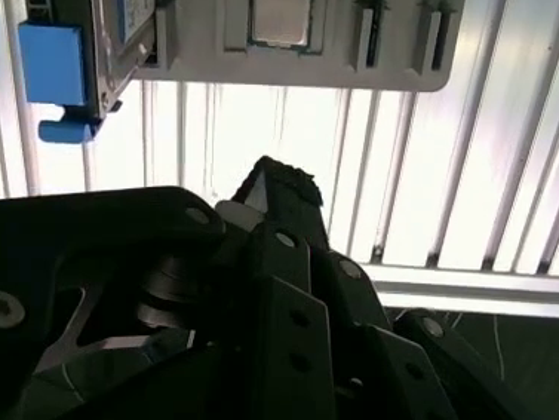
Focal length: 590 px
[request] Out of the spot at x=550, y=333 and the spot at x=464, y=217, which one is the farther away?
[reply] the spot at x=550, y=333
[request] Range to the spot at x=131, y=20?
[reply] 10 inches
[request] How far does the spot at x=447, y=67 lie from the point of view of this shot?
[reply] 13 inches
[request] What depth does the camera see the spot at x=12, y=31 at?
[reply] 13 inches
